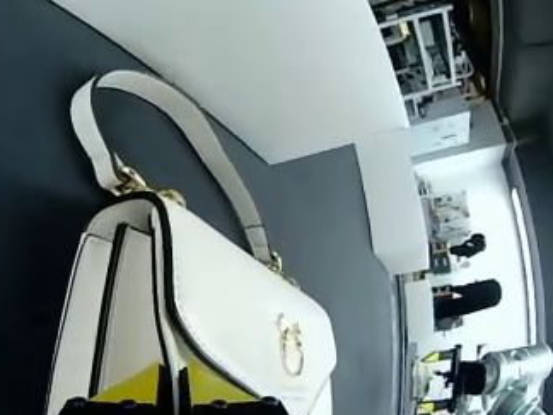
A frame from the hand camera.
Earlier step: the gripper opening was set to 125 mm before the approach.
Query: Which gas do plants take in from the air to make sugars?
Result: Carbon dioxide
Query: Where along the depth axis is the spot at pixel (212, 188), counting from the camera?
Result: Seen from the camera, the spot at pixel (212, 188) lies at a depth of 10.3 in.
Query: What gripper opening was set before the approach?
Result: 125 mm
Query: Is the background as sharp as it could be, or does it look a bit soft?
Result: A bit soft
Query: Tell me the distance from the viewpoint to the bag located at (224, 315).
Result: Looking through the camera, the bag located at (224, 315) is about 5.0 in away.
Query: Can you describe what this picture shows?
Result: A white handbag with dark edging and gold-coloured metal fittings rests on a dark surface, with yellow gripper tips in front of it and a room with robotic equipment behind.
